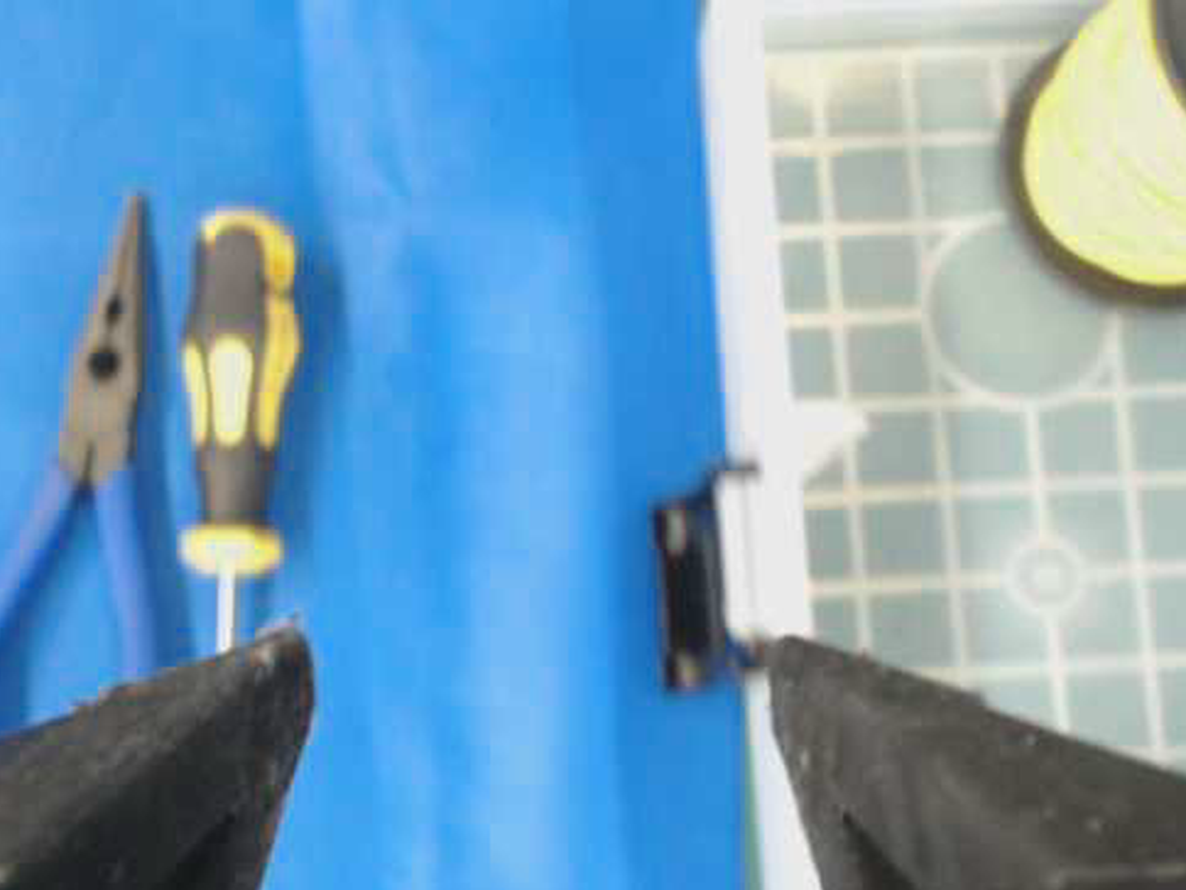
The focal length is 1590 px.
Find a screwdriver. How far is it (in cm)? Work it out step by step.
Pixel: (238, 337)
Edge pixels: (241, 209), (241, 577)
Size in the image = 577 - 209 = 368 px
Real size: about 8.6 cm
Distance = focal length * real size / size in the image = 1590 * 8.6 / 368 = 37.2 cm
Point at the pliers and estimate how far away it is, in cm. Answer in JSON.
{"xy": [91, 459], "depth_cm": 38.7}
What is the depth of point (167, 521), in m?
0.394
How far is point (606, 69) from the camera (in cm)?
40.7
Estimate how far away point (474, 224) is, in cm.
40.2
